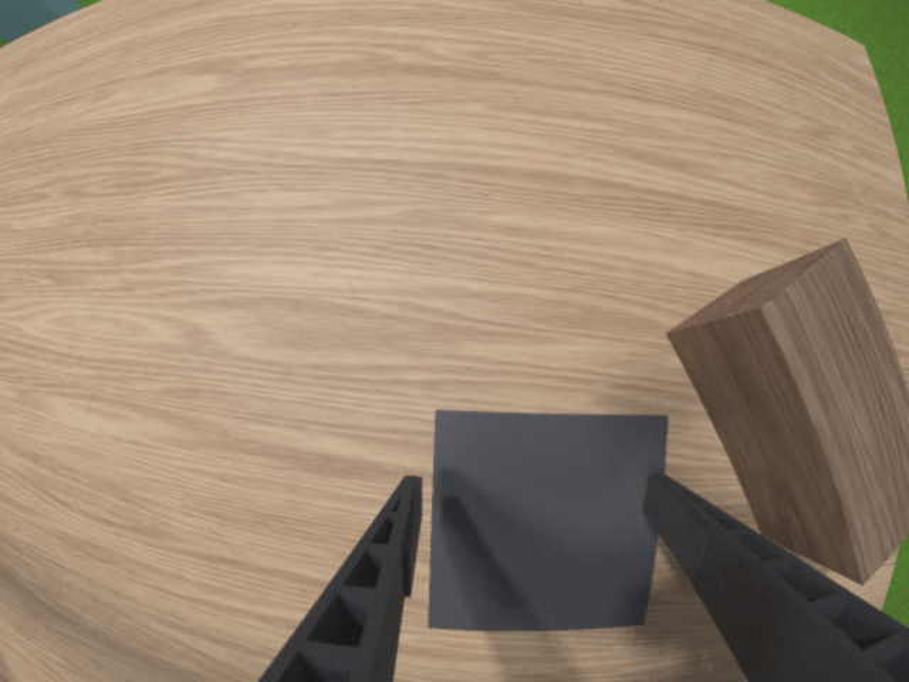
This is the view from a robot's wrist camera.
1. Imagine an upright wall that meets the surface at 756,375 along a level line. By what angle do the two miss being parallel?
0 degrees
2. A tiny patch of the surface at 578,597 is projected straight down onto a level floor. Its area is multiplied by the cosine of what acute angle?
0 degrees
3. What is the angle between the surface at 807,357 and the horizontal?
0 degrees
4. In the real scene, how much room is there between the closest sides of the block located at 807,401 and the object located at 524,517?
1.8 centimetres
